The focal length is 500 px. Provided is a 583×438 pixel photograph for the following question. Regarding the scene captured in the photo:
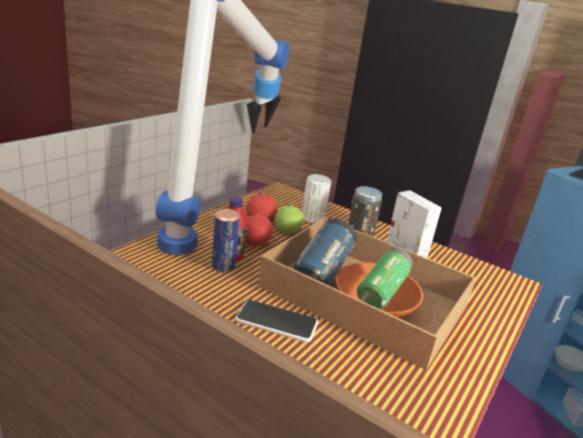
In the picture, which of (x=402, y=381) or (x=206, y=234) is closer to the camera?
(x=402, y=381)

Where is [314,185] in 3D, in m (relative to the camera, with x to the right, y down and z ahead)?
(0.061, -0.088, 1.319)

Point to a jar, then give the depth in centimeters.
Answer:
(327, 251), 104.3 centimeters

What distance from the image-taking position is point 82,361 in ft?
2.450

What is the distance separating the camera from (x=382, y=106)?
109.17 inches

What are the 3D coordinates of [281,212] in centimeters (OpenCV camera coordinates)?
(-2.4, -1.7, 126.9)

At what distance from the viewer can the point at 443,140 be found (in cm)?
263.7

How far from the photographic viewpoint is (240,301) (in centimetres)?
101.3

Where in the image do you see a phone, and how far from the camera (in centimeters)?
[277,320], 95.9 centimeters

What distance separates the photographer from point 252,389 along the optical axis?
53.5cm

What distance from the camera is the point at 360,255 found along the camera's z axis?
1.209 m

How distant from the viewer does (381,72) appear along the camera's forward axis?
8.915ft

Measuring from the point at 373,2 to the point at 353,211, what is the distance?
1736mm

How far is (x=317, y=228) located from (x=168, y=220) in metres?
0.354

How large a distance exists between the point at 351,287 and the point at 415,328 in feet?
0.732

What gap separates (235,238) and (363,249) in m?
0.321

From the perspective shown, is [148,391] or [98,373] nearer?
[148,391]

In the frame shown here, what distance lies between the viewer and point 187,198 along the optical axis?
110.9 cm

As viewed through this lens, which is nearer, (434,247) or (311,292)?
(311,292)
